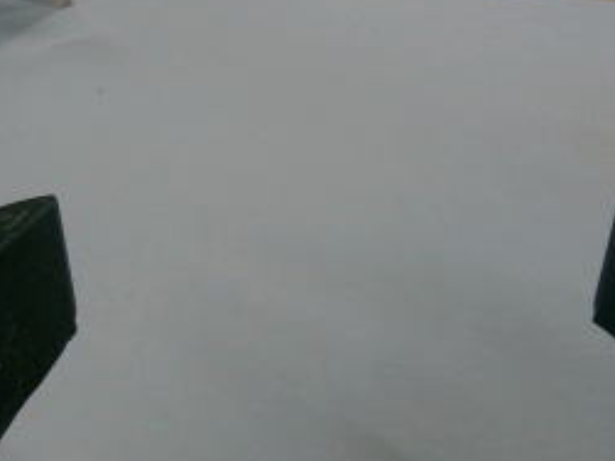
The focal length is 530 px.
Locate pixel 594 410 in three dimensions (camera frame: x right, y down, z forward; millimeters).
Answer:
(77, 49, 146)

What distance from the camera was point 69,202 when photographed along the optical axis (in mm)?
220

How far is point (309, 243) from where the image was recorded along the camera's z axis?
0.643 feet

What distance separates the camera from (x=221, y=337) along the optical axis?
0.17m

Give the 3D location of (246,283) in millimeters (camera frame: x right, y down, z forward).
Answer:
(-21, 18, 185)

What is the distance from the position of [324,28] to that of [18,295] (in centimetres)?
28.4

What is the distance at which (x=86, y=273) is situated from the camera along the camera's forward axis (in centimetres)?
19.2

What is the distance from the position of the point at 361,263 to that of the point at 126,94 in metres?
0.17

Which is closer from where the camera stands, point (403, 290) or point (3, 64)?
point (403, 290)

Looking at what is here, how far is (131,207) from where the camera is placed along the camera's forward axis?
0.709 feet

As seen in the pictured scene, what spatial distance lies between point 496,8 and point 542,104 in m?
0.11

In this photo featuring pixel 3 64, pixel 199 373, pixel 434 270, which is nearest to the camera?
pixel 199 373

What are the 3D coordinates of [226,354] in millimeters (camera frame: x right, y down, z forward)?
(-25, 38, 165)

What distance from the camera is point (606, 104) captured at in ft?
0.81

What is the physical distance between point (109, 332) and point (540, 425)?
132 mm

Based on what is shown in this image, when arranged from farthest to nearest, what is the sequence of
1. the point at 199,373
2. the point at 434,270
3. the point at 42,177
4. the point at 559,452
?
the point at 42,177 > the point at 434,270 > the point at 199,373 > the point at 559,452

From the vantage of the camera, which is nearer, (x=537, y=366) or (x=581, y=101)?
(x=537, y=366)

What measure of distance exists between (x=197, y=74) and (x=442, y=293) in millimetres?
187

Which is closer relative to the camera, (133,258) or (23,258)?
(23,258)

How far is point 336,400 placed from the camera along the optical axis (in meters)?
0.15

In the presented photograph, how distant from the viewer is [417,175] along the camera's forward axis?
22.0cm

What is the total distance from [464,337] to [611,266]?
0.263 feet

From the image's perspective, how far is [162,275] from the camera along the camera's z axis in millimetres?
189
